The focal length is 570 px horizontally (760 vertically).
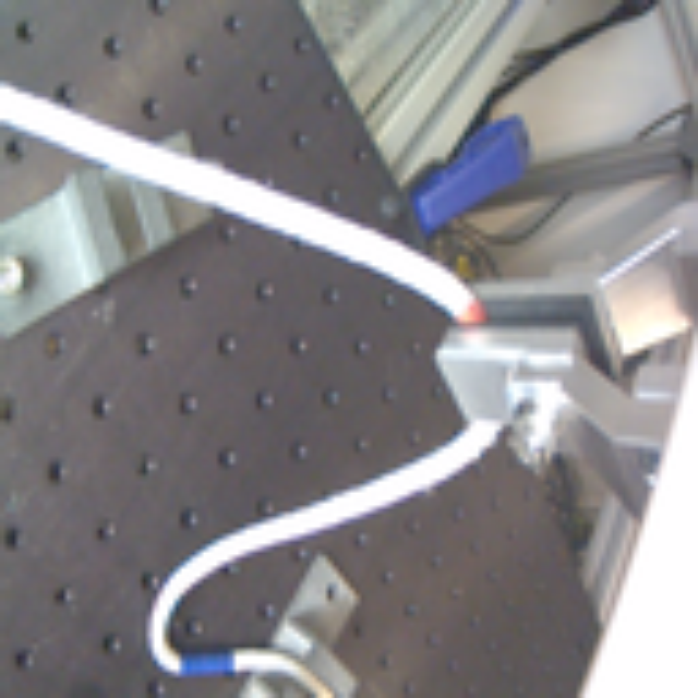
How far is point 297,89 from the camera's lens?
25.4cm

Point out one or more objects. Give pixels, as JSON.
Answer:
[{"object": "cable", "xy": [248, 188]}]

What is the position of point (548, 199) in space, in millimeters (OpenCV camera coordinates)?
(479, -262, 1271)

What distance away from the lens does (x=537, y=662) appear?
14.70 inches

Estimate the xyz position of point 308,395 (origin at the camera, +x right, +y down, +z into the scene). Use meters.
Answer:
(-0.016, 0.016, 0.258)

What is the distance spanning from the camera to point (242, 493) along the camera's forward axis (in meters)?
0.238

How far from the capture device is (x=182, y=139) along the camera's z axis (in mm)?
218

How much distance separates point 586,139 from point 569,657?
3.196 feet

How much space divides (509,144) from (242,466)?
0.181 m

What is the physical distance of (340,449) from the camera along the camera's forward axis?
10.57 inches

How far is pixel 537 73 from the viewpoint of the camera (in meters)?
1.125

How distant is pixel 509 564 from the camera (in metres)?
0.350

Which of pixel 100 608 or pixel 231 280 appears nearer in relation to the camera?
pixel 100 608

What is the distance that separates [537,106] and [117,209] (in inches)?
46.08

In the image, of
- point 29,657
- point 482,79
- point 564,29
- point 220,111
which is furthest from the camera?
point 564,29

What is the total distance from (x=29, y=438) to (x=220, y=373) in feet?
0.262

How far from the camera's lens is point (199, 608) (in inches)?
8.87
